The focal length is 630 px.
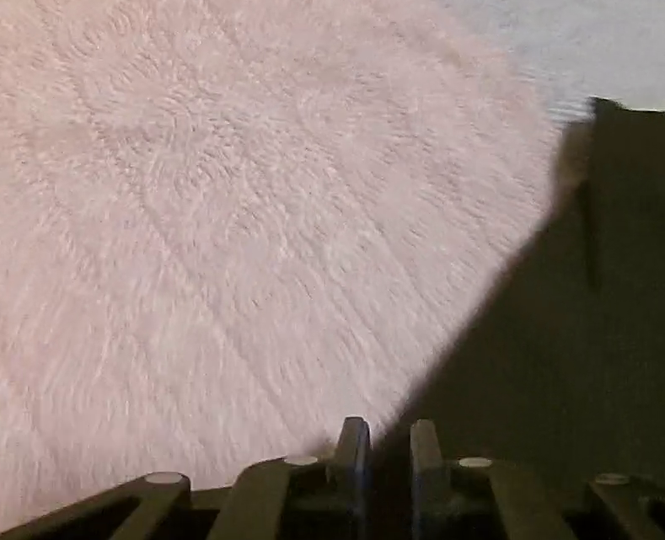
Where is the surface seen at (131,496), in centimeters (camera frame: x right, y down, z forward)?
(-3.3, 3.5, 9.2)

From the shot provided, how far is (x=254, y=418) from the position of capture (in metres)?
0.20

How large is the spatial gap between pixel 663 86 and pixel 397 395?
0.26 m

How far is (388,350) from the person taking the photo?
0.22 metres

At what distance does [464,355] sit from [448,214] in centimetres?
6.3

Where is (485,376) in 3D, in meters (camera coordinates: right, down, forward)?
(0.053, 0.037, 0.212)

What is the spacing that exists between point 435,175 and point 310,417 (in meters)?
0.11

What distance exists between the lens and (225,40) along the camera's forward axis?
245mm

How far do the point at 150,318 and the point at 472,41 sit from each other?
0.646 ft

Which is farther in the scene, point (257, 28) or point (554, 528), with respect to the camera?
point (257, 28)

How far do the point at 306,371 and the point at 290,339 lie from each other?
1.2 cm

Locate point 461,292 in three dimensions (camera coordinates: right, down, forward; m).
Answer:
(0.048, 0.008, 0.235)

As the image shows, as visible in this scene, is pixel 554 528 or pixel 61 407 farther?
pixel 61 407

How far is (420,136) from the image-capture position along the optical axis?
0.26 m

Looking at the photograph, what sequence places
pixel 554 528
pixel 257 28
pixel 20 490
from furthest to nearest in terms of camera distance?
pixel 257 28 → pixel 20 490 → pixel 554 528

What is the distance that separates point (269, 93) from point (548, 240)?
125mm

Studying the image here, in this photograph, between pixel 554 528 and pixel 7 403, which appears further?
pixel 7 403

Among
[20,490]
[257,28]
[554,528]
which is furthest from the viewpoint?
[257,28]

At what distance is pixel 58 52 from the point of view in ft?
0.73

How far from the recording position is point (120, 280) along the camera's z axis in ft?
0.66

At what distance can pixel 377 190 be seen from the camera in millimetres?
242

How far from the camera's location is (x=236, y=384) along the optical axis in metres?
0.20

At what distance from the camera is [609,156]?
0.24 metres
